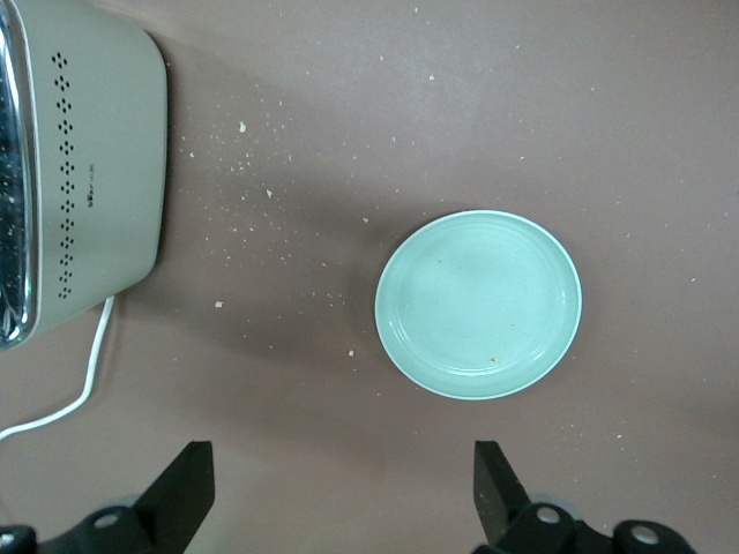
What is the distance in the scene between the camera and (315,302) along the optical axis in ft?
1.557

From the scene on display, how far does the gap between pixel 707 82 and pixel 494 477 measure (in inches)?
16.88

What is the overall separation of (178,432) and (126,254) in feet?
0.836

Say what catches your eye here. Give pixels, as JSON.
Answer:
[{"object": "white cord", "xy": [90, 368]}]

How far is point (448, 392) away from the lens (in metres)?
0.476

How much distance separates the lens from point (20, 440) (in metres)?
0.564

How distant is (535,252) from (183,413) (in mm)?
439

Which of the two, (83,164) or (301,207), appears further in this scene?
(301,207)

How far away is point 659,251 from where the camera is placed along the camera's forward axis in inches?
16.96

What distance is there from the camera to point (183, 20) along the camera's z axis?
39.8cm

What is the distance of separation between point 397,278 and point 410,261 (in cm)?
2.2

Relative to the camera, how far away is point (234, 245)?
0.461 meters

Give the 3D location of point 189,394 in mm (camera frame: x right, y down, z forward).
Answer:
(-215, 132, 523)

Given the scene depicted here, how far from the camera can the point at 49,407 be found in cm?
54.2

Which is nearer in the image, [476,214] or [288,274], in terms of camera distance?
[476,214]

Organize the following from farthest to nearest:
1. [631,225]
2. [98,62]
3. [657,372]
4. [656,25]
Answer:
[657,372], [631,225], [656,25], [98,62]

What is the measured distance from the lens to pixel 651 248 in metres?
0.431

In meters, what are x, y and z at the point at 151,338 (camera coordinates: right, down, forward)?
(-0.250, 0.064, 0.503)
